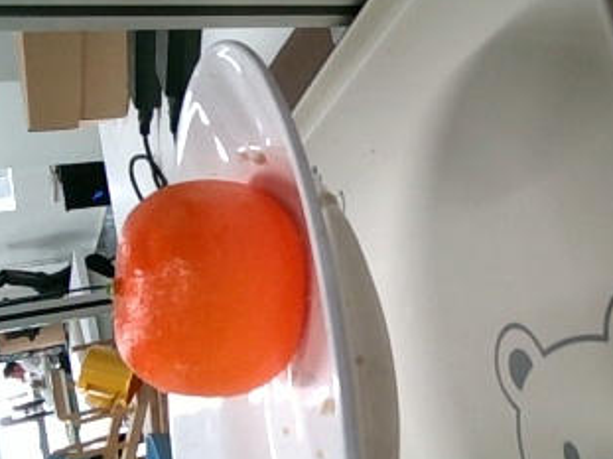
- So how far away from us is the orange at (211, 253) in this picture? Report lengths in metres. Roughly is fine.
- Roughly 0.21m.
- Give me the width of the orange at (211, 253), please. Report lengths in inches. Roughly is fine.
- It's about 2in across.
